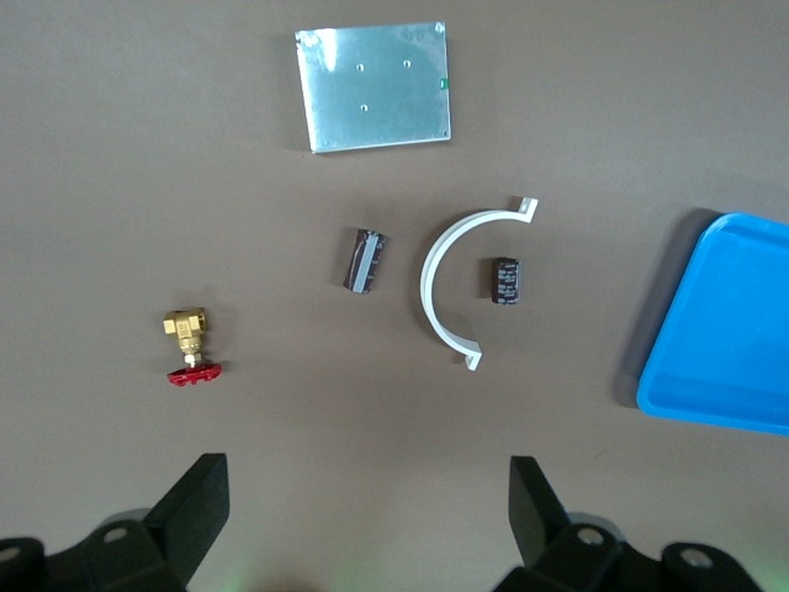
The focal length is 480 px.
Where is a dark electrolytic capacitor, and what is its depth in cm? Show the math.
Pixel: (371, 241)
Opposite edges: (353, 291), (374, 231)
Size in pixels = √((374 − 353)² + (291 − 231)²) = 64 px
Physical size ≈ 6.5 cm
Depth = focal length × physical size ÷ size in pixels = 480 × 6.5 ÷ 64 = 48.8 cm
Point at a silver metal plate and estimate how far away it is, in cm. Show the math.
Pixel: (374, 80)
Opposite edges: (304, 92), (447, 78)
Size in pixels = √((447 − 304)² + (92 − 78)²) = 144 px
Physical size ≈ 12.9 cm
Depth = focal length × physical size ÷ size in pixels = 480 × 12.9 ÷ 144 = 43.0 cm
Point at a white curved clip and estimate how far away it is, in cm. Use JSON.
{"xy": [470, 348], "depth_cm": 54.1}
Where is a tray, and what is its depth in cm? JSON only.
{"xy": [716, 369], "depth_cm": 63.1}
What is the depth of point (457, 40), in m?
0.457
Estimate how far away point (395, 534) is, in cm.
63.3
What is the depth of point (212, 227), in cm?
47.4
